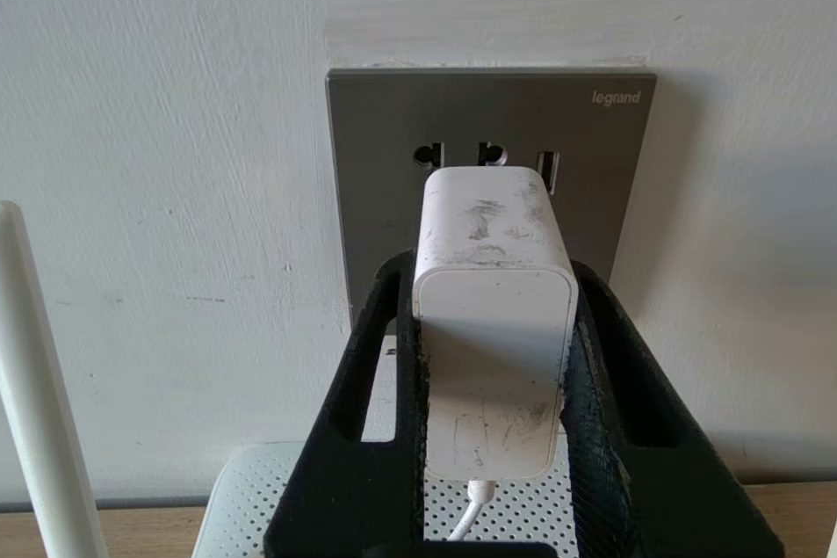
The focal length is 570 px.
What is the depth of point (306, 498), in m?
0.073
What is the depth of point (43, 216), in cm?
18.7
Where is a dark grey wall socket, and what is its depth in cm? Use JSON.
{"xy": [552, 120], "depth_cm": 16.4}
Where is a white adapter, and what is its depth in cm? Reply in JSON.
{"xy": [494, 274], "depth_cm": 10.0}
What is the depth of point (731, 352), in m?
0.239
